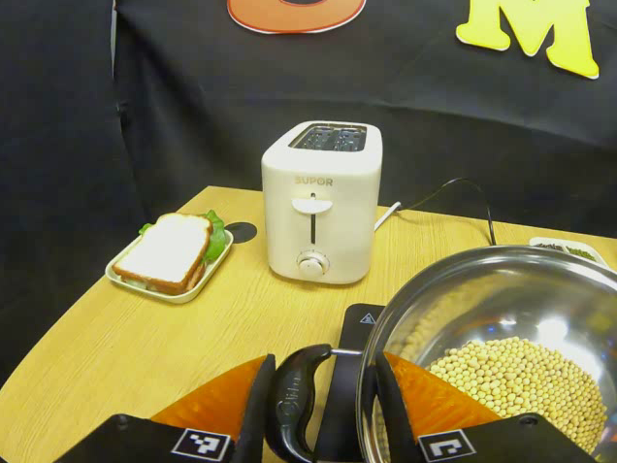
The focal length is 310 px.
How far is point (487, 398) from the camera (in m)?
0.171
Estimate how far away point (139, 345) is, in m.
0.238
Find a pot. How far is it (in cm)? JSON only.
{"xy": [499, 292], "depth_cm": 22.8}
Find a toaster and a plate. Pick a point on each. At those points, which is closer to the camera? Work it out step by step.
Toaster: pixel (322, 161), depth ≈ 27.2 cm
Plate: pixel (210, 268), depth ≈ 33.3 cm
Depths: 27.2 < 33.3
Closer: toaster
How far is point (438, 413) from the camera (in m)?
0.084
